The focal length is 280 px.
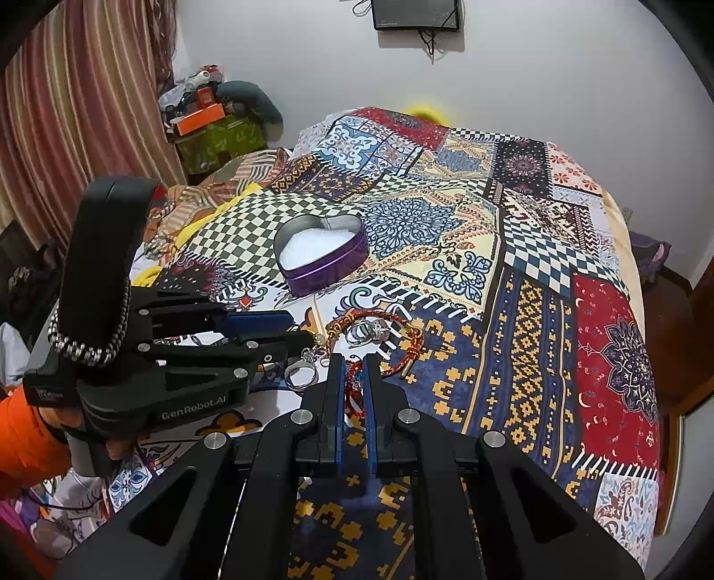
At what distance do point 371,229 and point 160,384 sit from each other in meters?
0.27

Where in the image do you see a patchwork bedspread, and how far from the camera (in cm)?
(527, 312), 20.2 cm

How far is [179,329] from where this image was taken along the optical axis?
0.516 feet

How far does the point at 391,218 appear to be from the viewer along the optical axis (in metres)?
0.32

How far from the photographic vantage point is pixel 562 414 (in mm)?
128

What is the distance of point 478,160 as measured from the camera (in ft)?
1.85

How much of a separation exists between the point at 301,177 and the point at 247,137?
4.358 feet

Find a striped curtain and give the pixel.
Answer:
(76, 111)

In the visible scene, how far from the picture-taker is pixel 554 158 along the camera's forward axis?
18.24 inches

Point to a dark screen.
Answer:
(417, 14)

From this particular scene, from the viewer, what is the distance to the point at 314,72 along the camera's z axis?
1159mm

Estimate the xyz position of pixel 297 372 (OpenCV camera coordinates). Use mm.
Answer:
(-33, 51, 174)

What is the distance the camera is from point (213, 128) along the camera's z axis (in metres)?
1.21

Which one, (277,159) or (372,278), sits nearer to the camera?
(372,278)

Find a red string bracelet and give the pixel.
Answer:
(354, 387)

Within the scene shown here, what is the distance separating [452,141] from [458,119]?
0.69 meters

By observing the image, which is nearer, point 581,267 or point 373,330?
point 373,330

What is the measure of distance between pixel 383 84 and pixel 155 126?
142.9 cm

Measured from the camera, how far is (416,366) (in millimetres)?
164

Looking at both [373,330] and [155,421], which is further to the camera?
[373,330]

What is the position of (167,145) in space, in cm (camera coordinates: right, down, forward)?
(-117.8, -98.0, 132.0)
